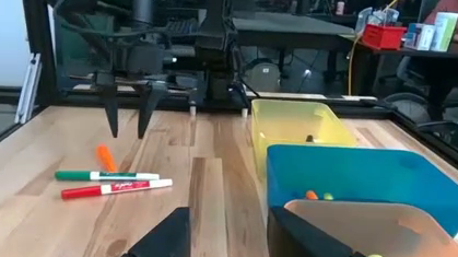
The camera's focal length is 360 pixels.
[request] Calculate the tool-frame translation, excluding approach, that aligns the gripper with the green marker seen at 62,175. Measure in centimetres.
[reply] Move the gripper 19.4 centimetres to the left and 13.0 centimetres down.
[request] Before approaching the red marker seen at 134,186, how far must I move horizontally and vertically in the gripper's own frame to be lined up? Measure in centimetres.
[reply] The in-plane displacement from the gripper axis to the red marker seen at 134,186 amounts to 9.5 centimetres to the left and 13.7 centimetres down.
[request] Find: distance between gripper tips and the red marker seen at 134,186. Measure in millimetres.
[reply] Approximately 357 millimetres.
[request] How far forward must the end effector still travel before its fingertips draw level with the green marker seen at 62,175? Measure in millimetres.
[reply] 335 millimetres ahead.
